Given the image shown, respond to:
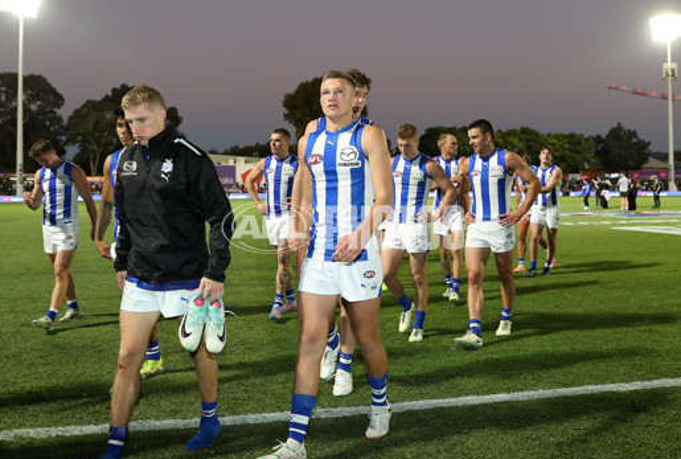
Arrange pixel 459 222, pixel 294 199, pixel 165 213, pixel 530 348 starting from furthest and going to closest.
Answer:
pixel 459 222 → pixel 530 348 → pixel 294 199 → pixel 165 213

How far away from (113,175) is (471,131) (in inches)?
144

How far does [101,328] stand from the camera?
7.49m

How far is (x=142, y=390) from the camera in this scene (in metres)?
5.08

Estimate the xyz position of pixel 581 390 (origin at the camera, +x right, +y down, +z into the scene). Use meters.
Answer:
(1.85, 1.24, 4.89)

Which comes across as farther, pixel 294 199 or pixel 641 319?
pixel 641 319

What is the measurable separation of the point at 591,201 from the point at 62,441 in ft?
149

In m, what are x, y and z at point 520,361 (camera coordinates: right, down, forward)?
(1.64, 1.20, 5.80)

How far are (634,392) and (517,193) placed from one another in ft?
28.0

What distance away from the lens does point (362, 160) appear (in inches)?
148

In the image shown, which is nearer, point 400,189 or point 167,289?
point 167,289

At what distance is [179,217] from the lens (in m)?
3.61

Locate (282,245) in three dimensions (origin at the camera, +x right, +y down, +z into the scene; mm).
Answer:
(-771, 210, 8467)

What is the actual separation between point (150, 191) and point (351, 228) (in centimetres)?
116

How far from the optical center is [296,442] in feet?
11.6

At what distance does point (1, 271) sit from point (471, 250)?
978 cm

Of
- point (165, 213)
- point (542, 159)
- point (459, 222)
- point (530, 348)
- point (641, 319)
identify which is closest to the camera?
point (165, 213)

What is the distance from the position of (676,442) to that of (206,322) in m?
2.87

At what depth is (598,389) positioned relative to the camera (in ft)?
16.1

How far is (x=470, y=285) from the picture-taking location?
6628 mm

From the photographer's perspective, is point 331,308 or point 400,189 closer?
point 331,308

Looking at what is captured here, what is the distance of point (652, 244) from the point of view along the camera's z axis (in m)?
16.5

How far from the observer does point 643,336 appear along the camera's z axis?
21.8 ft
